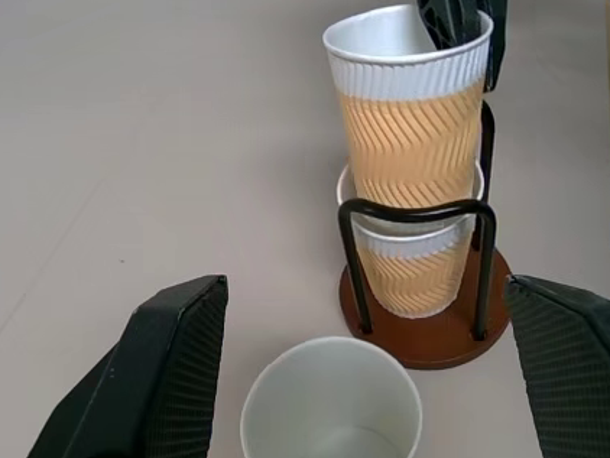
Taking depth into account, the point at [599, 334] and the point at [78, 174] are 48.7 centimeters apart.
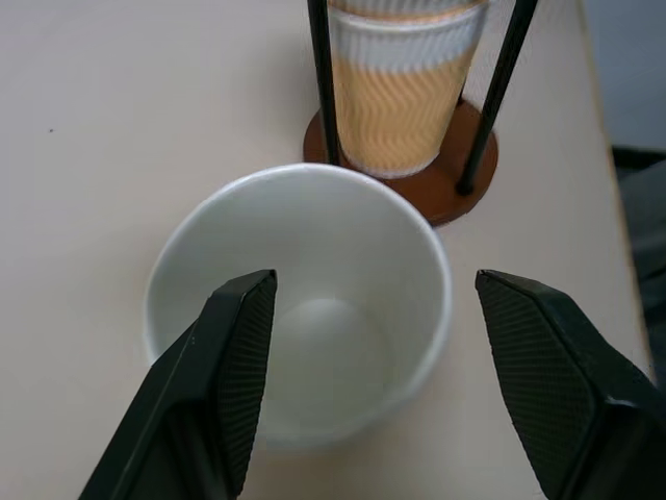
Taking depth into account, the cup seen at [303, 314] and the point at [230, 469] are 11.8 centimeters apart.
